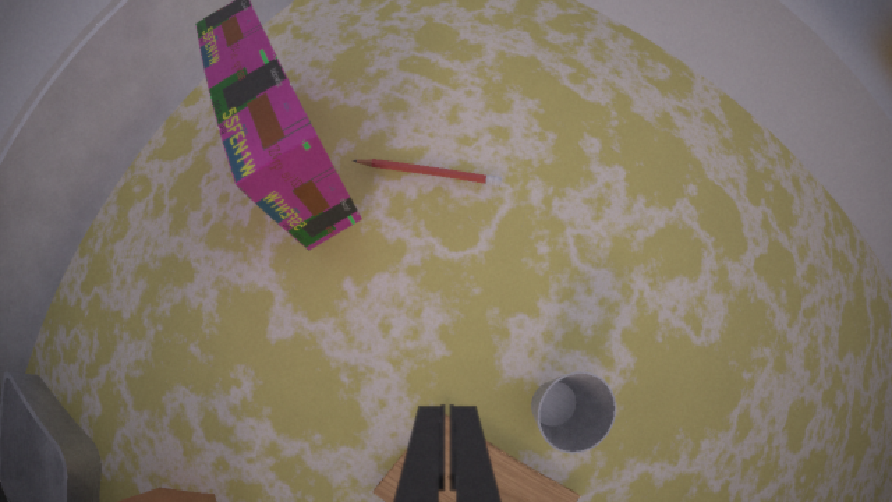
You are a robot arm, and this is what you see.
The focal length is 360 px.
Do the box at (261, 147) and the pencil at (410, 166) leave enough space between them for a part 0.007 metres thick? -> Yep.
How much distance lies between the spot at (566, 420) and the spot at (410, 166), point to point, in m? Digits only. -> 0.226
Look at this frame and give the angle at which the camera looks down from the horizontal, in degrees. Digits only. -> 73
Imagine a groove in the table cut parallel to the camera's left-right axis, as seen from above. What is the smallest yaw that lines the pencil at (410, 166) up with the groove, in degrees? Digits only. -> 10
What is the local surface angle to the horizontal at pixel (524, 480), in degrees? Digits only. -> 0
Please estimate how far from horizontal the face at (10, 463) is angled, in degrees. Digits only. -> 90
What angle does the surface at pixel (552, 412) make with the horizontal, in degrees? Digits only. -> 0
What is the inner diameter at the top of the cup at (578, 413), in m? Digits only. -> 0.048
